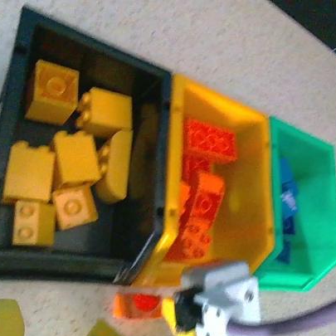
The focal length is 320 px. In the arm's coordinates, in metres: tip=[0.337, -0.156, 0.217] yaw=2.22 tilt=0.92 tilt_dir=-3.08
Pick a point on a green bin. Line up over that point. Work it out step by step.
Green bin: pixel (317, 207)
Going straight down, the gripper lands at: (29, 292)
Gap right in the picture ≈ 0.308 m
Gap up in the picture ≈ 0.099 m
Picture right, in the arm's axes = (cos(yaw), sin(yaw)) = (cos(2.22), sin(2.22)) = (-0.605, 0.797)
Picture up, in the arm's axes = (-sin(yaw), cos(yaw)) = (-0.797, -0.605)
Move = gap right · picture right + gap up · picture up = 0.308 · (-0.605, 0.797) + 0.099 · (-0.797, -0.605) = (-0.265, 0.186) m
Target = tip + move = (0.337, -0.156) + (-0.265, 0.186) = (0.072, 0.030) m
Length of the move = √((-0.265)² + 0.186²) = 0.324 m
Lined up before moving (within 0.02 m)? 0.324 ≥ 0.02, so no
